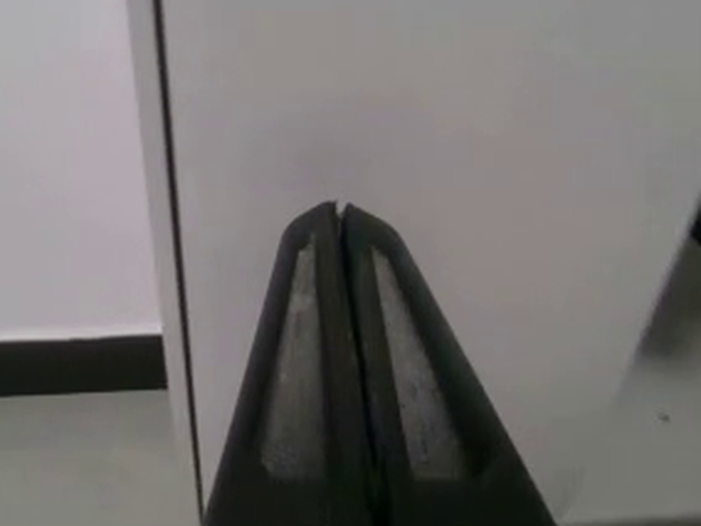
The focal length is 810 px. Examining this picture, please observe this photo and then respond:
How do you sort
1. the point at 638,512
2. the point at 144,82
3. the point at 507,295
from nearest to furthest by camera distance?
the point at 144,82, the point at 507,295, the point at 638,512

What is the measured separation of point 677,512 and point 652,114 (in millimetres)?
340

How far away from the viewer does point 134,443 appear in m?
0.711

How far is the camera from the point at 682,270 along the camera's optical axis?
0.727 metres

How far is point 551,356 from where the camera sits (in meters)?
0.418

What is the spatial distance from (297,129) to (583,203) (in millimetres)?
133

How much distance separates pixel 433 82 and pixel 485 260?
96mm

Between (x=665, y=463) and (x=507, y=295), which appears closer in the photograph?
(x=507, y=295)

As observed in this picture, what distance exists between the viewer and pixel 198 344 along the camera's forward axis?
14.19 inches

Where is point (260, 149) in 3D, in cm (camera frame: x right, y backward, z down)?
(-3.5, -30.4, -4.3)

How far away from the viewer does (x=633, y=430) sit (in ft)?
2.001

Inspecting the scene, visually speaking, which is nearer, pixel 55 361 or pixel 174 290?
pixel 174 290

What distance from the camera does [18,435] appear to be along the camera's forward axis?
0.703m

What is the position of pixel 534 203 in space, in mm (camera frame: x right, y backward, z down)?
(76, -350, -25)

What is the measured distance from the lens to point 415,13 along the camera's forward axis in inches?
11.12

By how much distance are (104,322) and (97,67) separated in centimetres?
24.7

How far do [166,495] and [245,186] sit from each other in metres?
0.447

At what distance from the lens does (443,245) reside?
35.4 centimetres

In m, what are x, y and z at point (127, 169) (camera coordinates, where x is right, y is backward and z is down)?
(-0.174, -0.607, -0.072)

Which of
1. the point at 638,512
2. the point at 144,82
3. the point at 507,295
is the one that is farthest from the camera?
the point at 638,512

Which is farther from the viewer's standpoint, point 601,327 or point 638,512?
point 638,512

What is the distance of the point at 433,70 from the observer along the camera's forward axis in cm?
29.8

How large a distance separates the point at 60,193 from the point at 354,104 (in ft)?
1.287
